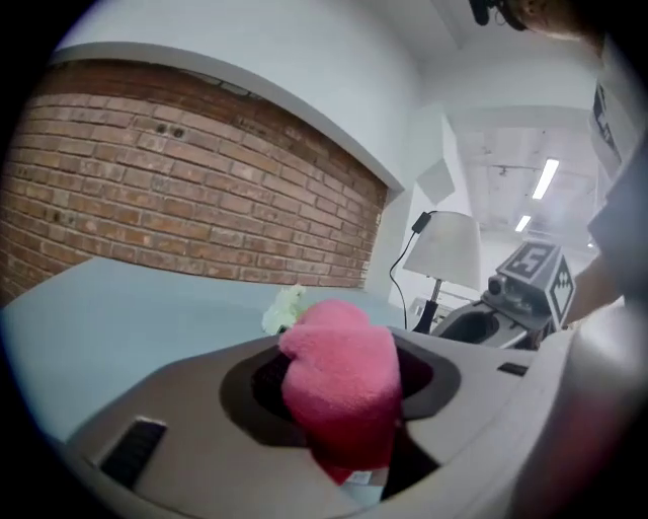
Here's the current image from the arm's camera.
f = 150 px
Estimate the camera's range to the cloth at (344,370). [millimetres] A rough figure will do. Answer: 60 mm.
Judging from the image, how far is the cloth at (344,370) from the surface at (225,338)? [millimetres] A rough figure will do. Answer: 275 mm.
From where this photo was taken, how far away is the surface at (398,218)? [millimetres] A rough figure will do. Answer: 827 mm.
The surface at (433,188) vs the surface at (218,324): is the first one nearer the camera? Reply YES or NO. Answer: NO.
Q: distance between the surface at (223,201) and the surface at (398,218)? [millimetres] A rough figure will do. Answer: 843 mm.
What's the depth to the surface at (355,206)? [millimetres] A rough figure will do. Answer: 778 mm.
